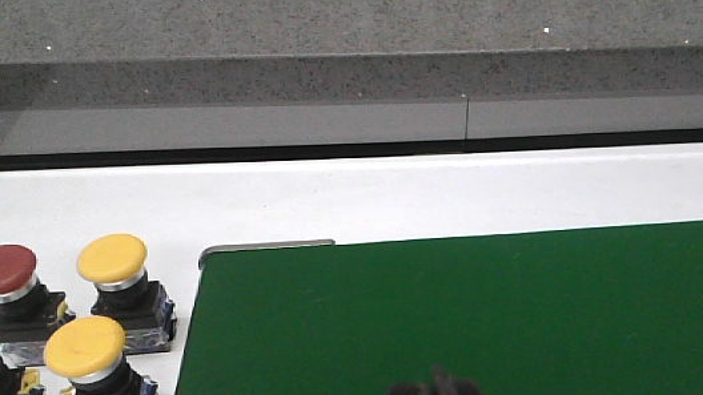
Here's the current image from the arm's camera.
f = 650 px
the yellow button at (113, 258) breadth = 0.04 metres.
the yellow button at (113, 258) depth estimate = 0.38 metres.
